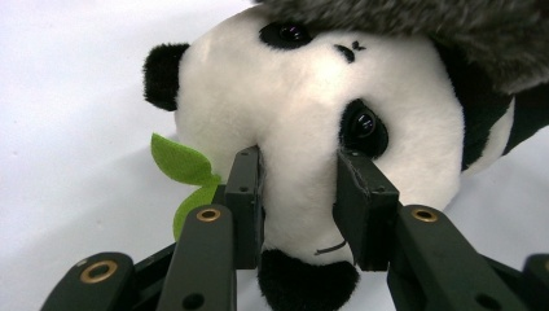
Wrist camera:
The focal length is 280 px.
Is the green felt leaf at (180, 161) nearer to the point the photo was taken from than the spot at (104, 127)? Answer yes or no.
Yes.
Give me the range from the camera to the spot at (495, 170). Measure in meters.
Its depth is about 0.256 m.
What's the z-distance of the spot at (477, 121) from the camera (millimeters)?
That's 125 mm.
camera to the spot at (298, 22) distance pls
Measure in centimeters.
Approximately 9.8 cm.
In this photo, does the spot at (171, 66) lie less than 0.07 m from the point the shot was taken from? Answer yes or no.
No.
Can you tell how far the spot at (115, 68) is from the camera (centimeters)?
That's 19.4 cm.
